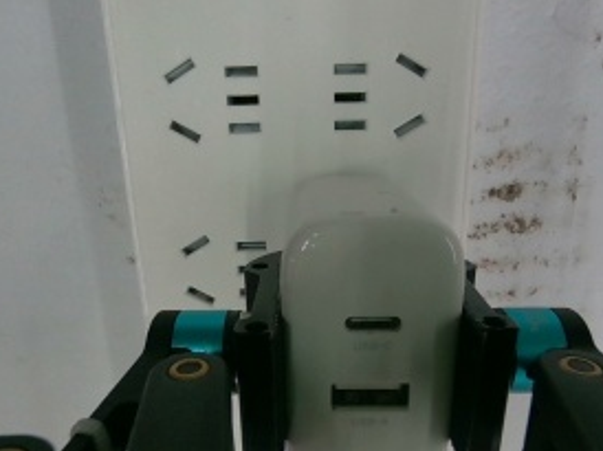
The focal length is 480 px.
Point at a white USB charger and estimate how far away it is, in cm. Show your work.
Pixel: (368, 361)
Edges: (287, 349), (454, 349)
Span in pixels = 454 − 287 = 167 px
Physical span ≈ 3.0 cm
Distance from the camera = focal length × physical span ÷ span in pixels = 480 × 3.0 ÷ 167 = 8.6 cm
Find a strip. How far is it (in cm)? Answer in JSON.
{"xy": [291, 130], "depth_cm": 11.5}
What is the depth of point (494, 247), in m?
0.15
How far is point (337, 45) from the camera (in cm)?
10.9
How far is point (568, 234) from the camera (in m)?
0.15
